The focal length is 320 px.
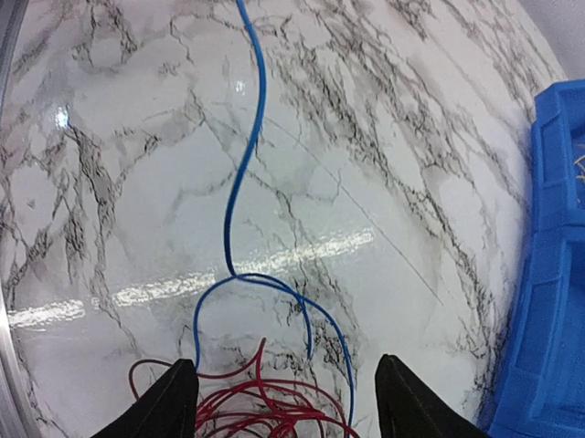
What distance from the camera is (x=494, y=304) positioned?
0.680 feet

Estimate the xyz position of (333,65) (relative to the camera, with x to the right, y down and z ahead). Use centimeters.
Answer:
(3.8, -11.9, 22.6)

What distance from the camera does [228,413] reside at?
159 millimetres

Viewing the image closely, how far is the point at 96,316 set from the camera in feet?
0.52

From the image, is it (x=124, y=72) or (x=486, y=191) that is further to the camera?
(x=486, y=191)

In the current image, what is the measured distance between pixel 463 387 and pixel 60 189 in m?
0.32

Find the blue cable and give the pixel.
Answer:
[242,173]

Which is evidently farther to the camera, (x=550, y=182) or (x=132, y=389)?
(x=550, y=182)

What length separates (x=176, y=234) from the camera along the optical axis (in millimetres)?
178

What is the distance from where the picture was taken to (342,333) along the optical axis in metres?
0.18

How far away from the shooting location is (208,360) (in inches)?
6.52

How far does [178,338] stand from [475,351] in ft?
0.69

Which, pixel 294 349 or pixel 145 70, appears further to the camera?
pixel 145 70

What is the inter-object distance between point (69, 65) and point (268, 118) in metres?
0.17

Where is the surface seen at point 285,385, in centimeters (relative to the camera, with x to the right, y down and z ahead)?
(0.1, 10.0, 17.0)

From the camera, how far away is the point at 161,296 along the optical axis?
16.9 centimetres

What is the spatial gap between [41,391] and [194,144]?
194 millimetres

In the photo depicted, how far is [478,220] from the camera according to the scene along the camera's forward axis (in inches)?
8.66
